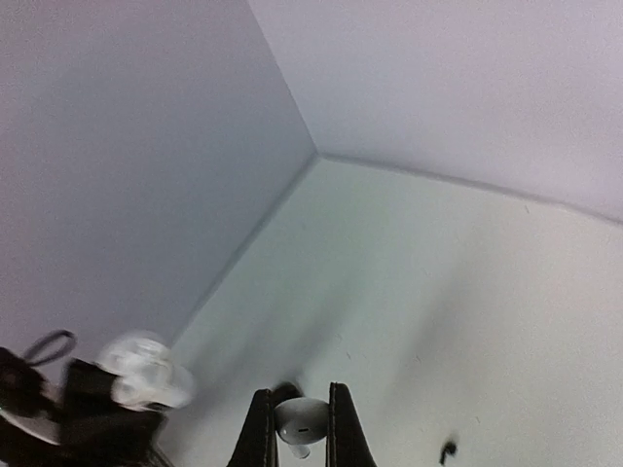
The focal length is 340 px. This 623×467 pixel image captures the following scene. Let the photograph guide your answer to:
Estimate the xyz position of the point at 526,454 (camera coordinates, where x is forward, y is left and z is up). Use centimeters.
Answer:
(28.4, -27.0, -27.0)

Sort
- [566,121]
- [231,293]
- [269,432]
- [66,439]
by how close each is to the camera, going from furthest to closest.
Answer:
[231,293], [566,121], [66,439], [269,432]

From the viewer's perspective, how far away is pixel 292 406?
3.38 inches

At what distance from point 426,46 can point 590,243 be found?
1.340 ft

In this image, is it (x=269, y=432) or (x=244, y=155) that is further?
(x=244, y=155)

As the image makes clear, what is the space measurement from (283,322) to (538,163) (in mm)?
515

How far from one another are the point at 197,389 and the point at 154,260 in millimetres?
236

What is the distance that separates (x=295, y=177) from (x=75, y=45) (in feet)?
1.75

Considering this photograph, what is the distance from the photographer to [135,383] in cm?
15.7

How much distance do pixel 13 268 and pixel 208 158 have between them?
38.4cm

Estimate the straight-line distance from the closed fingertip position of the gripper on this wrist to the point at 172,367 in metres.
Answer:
0.11

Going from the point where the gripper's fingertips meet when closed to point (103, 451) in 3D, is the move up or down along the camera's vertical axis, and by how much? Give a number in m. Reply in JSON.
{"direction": "down", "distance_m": 0.108}

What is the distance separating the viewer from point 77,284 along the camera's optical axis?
1.444ft

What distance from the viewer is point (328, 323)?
0.51 m

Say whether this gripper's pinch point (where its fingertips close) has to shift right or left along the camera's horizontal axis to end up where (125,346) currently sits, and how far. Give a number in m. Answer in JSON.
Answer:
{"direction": "left", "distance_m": 0.104}

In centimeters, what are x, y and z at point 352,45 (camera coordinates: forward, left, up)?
(50.3, -8.2, 32.1)

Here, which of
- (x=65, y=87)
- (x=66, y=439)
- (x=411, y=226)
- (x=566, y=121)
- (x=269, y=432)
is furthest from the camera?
(x=411, y=226)

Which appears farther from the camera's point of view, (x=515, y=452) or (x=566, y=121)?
(x=566, y=121)

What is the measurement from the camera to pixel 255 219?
2.348 ft

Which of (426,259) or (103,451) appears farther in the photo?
(426,259)

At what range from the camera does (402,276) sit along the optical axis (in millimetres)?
511

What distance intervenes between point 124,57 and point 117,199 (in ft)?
0.73

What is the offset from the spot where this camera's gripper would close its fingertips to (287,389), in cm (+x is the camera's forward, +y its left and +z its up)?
(35.6, 2.4, -17.3)

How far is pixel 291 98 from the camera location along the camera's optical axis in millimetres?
702

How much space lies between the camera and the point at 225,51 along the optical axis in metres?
0.54

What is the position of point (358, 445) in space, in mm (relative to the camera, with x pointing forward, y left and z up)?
(65, -12, -48)

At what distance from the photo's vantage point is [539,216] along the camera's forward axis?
47.1cm
